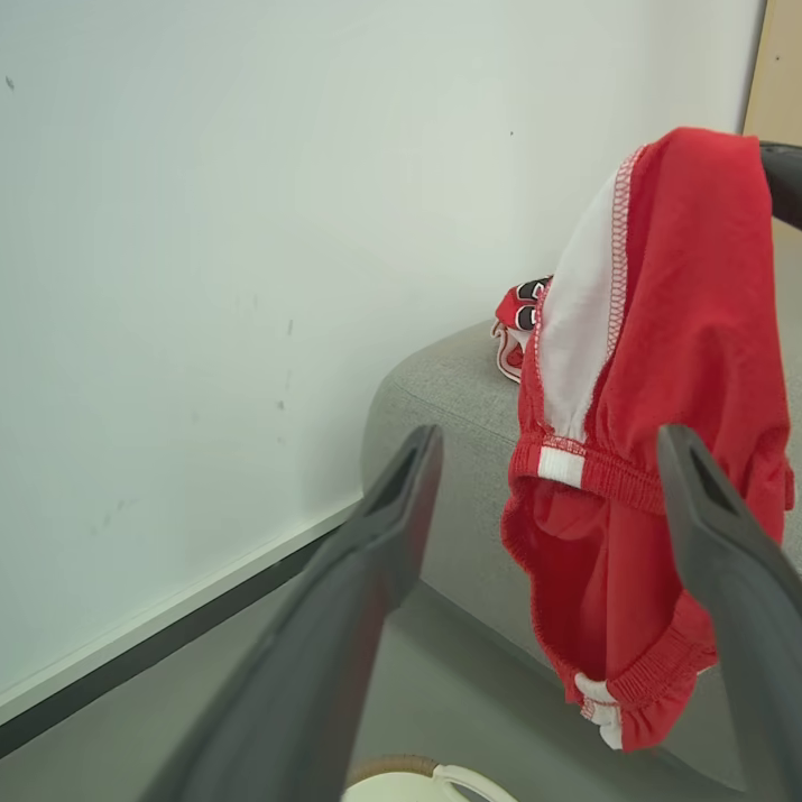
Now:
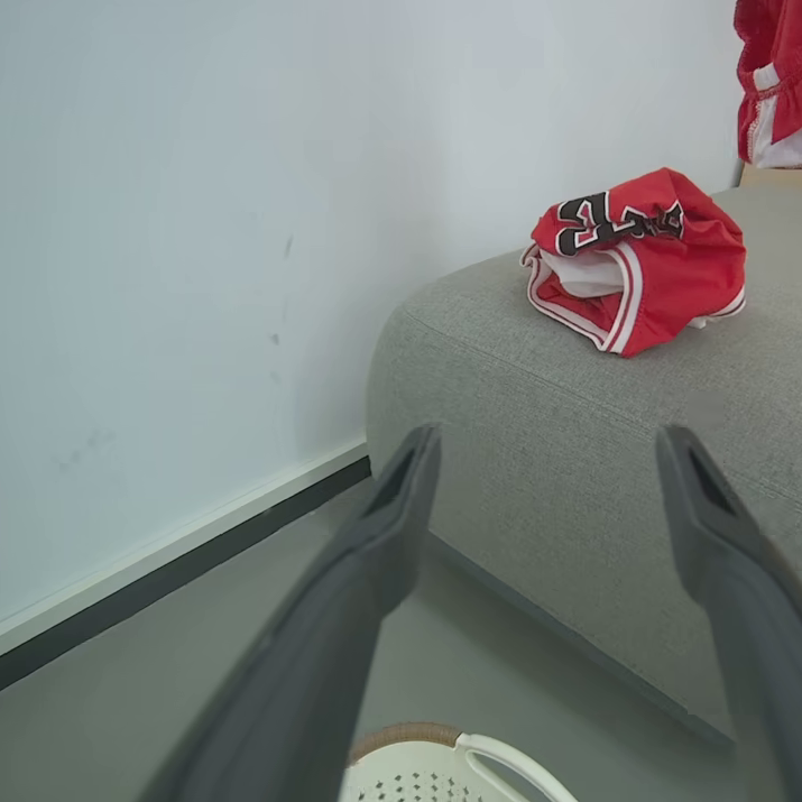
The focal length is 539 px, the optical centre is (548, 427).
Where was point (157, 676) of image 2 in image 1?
[174, 719]
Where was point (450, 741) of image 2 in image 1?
[428, 772]
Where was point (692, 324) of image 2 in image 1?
hidden
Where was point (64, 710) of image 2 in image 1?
[91, 751]
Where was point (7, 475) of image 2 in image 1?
[45, 540]
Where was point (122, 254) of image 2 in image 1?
[144, 345]
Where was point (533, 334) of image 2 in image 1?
[501, 399]
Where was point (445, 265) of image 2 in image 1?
[434, 330]
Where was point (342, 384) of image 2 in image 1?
[342, 444]
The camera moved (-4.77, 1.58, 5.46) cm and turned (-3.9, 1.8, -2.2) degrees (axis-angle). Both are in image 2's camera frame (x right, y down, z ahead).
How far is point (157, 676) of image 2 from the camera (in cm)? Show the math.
Match in image 1: (174, 719)
Lens distortion: too large to triangulate
Depth ≈ 50.0 cm
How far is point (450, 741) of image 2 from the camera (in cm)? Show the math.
Match in image 1: (428, 772)
Lens distortion: small
With the camera's turn undone = (428, 772) rotated by (3.9, -1.8, 2.2) degrees = (403, 720)
Parallax in x = 403 - 450 = -47 px
Pixels from centre = 403 - 548 = -145 px
Depth = (focal length * move right - pixels from centre * move ahead) / parallax = (539 * (-4.77) - (-145) * 5.46) / (-47) = (-2571.03 - (-791.7)) / (-47) = -1779.33 / (-47) = 37.9 cm
